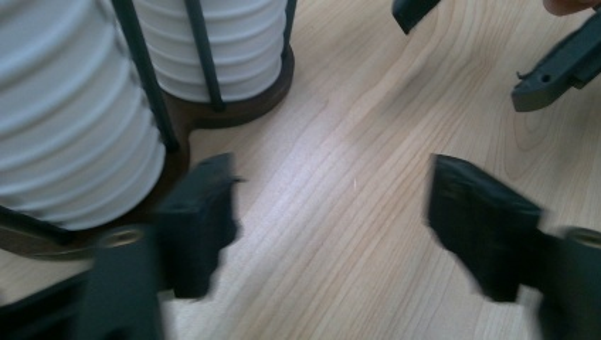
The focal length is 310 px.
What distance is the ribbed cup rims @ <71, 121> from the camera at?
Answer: 4in
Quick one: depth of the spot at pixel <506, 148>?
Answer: 8in
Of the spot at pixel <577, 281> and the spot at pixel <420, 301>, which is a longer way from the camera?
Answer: The spot at pixel <420, 301>
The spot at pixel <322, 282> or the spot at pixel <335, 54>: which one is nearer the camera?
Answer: The spot at pixel <322, 282>
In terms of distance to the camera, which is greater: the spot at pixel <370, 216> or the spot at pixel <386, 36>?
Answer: The spot at pixel <386, 36>
